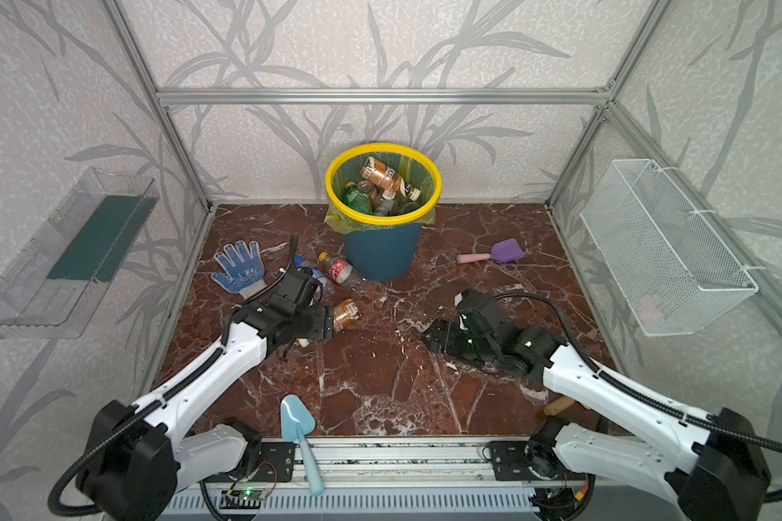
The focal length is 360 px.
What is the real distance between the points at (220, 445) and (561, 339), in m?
0.56
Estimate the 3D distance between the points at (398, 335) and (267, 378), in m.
0.34
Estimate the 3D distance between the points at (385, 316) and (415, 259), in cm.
21.2
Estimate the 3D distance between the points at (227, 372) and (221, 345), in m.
0.04
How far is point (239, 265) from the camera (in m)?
1.08
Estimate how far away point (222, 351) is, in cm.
51.1
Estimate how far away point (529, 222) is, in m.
1.19
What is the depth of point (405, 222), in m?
0.80
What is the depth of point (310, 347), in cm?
91.0
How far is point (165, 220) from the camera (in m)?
1.06
